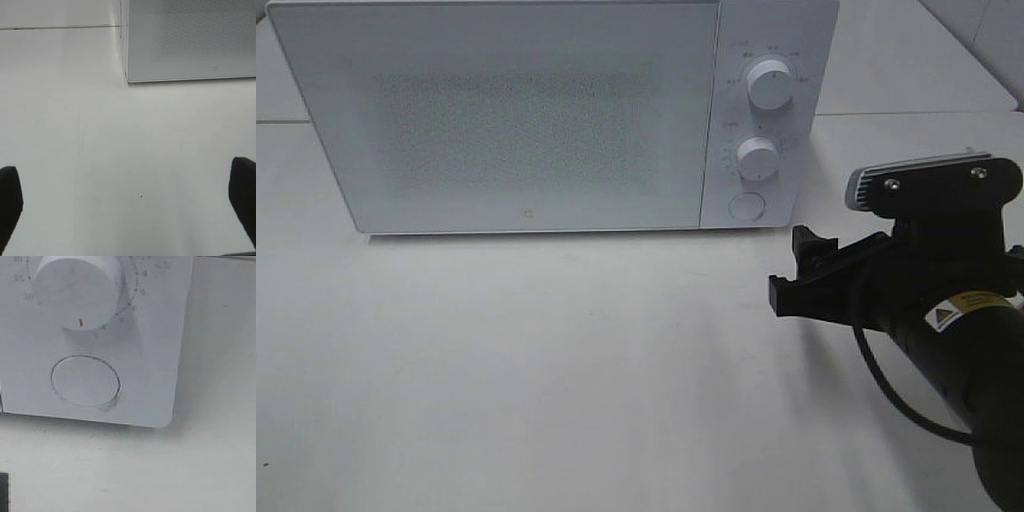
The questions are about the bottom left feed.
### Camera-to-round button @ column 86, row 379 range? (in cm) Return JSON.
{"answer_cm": 27.0}

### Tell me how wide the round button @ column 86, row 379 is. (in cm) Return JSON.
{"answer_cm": 3.5}

